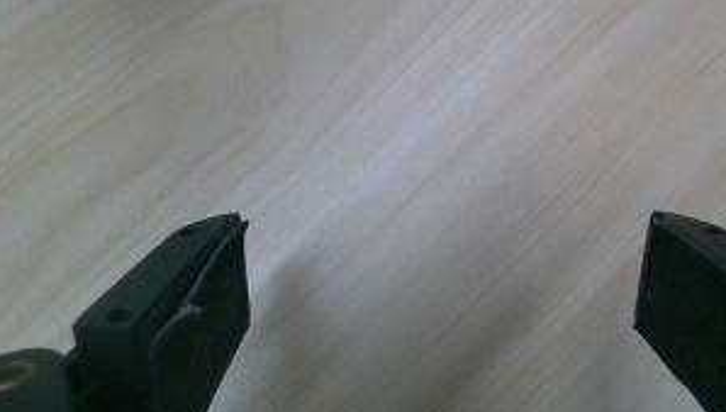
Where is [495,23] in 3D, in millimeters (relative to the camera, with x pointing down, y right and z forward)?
(-49, 36, 140)

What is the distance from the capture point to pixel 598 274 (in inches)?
4.93

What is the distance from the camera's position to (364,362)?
0.402 ft

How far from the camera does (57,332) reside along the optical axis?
0.125 meters

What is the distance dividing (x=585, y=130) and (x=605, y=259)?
0.033 m

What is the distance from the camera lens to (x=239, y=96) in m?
0.137

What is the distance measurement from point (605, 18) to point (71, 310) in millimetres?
154

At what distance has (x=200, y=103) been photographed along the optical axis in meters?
0.136

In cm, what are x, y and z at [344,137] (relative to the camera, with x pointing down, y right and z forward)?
(-1.7, -0.4, 13.4)

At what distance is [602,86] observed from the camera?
5.33 inches

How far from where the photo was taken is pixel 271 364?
0.123 meters

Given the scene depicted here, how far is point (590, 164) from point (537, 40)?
3.6cm

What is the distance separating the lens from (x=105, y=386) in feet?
0.213

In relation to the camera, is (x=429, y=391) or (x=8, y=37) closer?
(x=429, y=391)

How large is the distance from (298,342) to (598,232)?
3.04 inches

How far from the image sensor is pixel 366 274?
0.126 metres

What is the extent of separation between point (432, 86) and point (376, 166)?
0.085ft

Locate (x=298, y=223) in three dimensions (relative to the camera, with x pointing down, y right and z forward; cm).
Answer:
(0.4, -1.5, 12.9)
